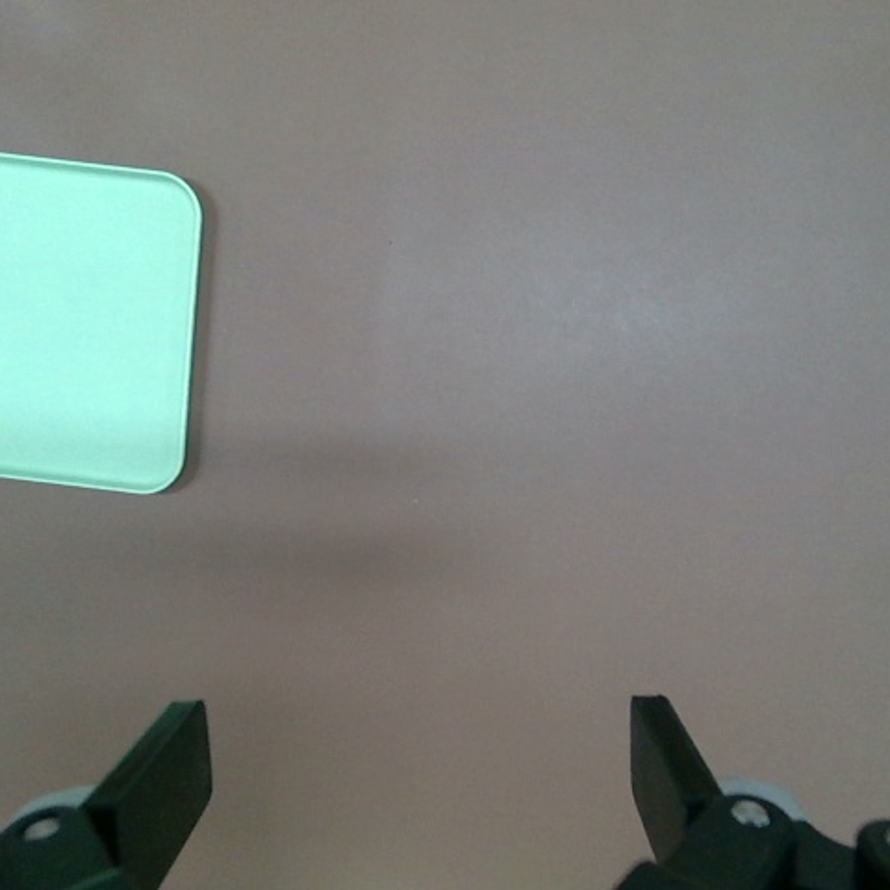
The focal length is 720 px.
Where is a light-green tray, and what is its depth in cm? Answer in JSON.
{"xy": [32, 279], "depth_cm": 59.2}
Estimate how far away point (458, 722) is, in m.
0.633
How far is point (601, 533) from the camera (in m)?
0.612
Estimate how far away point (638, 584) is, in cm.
61.6
